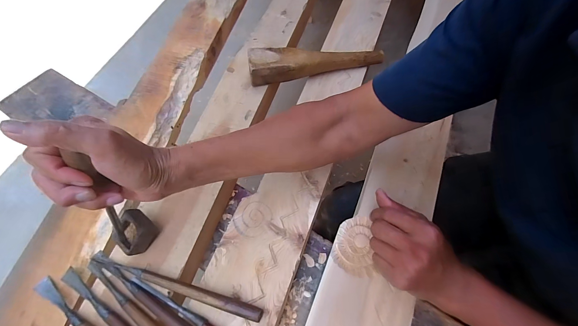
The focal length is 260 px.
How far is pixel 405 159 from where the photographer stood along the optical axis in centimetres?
44.0

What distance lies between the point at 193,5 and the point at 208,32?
107 millimetres

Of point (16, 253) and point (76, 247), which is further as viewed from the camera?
point (16, 253)

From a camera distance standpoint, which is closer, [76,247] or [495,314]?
[495,314]

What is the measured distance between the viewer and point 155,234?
1.280 feet

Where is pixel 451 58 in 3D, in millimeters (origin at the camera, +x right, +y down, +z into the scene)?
(157, -101, 253)

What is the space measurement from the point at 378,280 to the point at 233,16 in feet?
2.371

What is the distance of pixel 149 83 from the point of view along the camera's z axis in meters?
0.548

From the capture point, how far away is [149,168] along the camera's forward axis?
9.85 inches

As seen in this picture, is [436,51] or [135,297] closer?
[436,51]

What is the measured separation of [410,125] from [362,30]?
1.343ft

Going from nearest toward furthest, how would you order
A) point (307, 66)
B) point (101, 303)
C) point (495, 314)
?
point (495, 314), point (101, 303), point (307, 66)

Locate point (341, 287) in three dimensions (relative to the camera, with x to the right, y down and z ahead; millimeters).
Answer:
(70, 165, 347)

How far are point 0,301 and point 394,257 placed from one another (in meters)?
0.541

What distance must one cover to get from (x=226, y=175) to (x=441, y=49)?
0.869 feet

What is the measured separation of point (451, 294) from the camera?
0.311m

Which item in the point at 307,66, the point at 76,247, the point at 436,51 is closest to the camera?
the point at 436,51

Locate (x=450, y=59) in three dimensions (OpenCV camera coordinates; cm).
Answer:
(15.7, -10.0, 25.4)

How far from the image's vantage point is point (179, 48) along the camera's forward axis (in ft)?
1.946

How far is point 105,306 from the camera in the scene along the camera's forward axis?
34.0 centimetres

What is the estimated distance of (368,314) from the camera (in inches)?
13.07

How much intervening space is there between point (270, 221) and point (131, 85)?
1.542 metres

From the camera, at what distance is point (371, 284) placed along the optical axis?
347 mm
